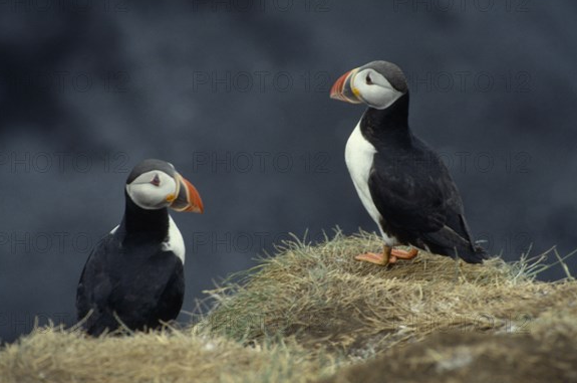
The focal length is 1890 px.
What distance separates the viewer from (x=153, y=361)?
11112 millimetres

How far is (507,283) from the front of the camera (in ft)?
59.2

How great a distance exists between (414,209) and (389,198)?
268 millimetres

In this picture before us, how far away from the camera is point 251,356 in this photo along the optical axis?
11.4 metres

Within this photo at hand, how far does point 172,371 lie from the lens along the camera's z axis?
35.7 ft

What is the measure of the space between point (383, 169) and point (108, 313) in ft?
14.0

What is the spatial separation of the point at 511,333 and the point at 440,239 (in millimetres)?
5167

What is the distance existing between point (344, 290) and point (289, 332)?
3.16 feet

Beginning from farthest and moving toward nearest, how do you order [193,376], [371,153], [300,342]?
[371,153] > [300,342] > [193,376]

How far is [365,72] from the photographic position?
1856 centimetres

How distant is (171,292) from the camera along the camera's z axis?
1568 cm

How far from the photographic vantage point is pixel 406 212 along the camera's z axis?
18.4 meters

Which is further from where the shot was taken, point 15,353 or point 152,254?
point 152,254

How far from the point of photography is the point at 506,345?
344 inches

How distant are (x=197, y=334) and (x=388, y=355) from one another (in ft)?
22.2

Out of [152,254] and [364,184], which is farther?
[364,184]

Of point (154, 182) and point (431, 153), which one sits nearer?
point (154, 182)

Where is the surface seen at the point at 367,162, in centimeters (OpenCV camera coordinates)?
(78, -29, 1865)

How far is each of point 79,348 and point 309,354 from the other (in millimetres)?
1818

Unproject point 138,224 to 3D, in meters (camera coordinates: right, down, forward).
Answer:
(-1.28, 0.28, 16.17)

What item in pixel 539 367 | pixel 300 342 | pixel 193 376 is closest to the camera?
pixel 539 367

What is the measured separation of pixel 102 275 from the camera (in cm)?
1553

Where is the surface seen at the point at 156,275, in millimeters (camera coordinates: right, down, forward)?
(-1094, 696, 15596)
